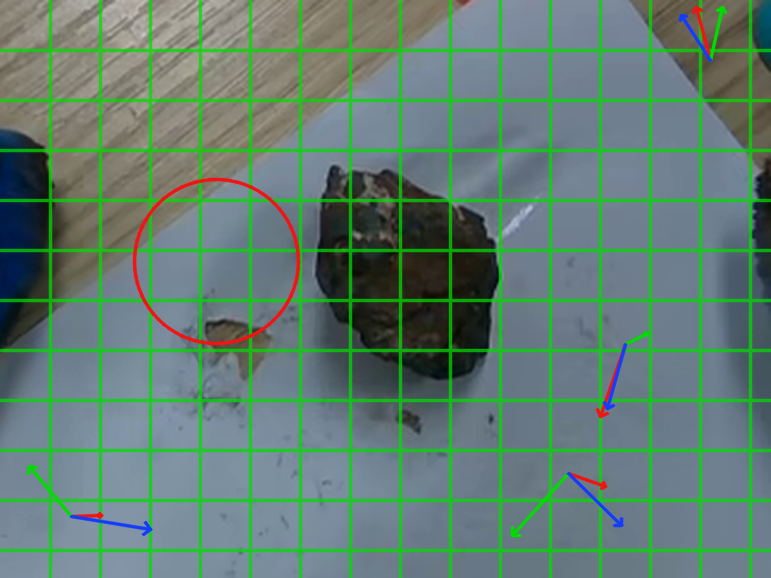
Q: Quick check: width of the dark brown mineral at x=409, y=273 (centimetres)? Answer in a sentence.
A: The dark brown mineral at x=409, y=273 has a width of 2.1 centimetres.
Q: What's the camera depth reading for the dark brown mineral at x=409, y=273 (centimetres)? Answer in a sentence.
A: The image puts the dark brown mineral at x=409, y=273 at a depth of 10.4 centimetres.
